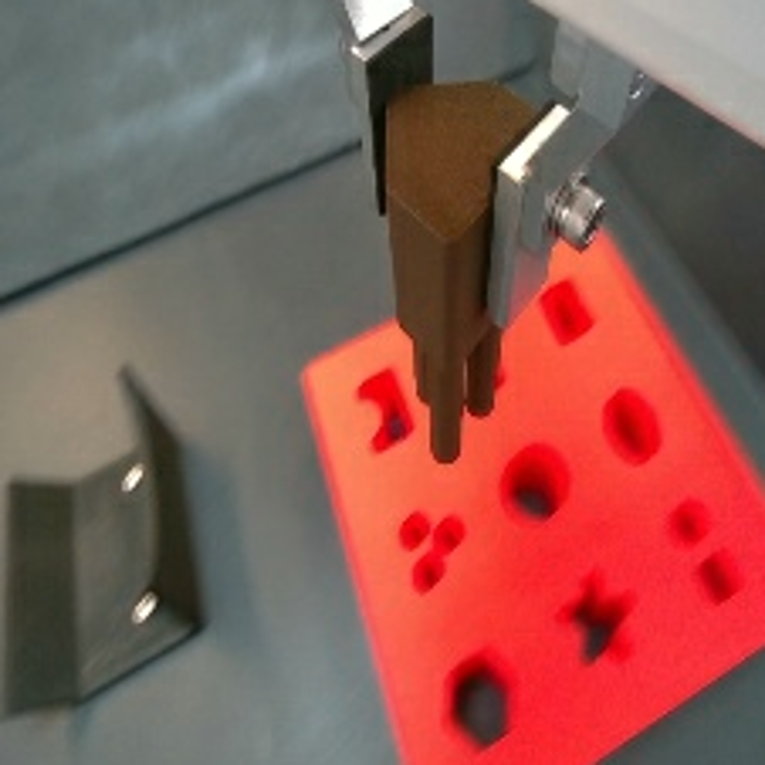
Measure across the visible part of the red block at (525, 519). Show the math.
True size ~ 23.0 cm
Edge pixels: (368, 614), (713, 407)
Apparent size = sqrt((713 - 368)**2 + (614 - 407)**2) = 402 px
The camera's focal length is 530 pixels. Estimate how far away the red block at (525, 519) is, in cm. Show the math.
Distance from the camera = focal length * true size / apparent size = 530 * 23.0 / 402 = 30.3 cm
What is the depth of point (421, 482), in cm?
32.2
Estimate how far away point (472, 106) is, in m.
0.136
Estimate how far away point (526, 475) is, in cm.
34.6
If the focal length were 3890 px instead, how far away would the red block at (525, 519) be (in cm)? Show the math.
Distance from the camera = focal length * true size / apparent size = 3890 * 23.0 / 402 = 222.6 cm
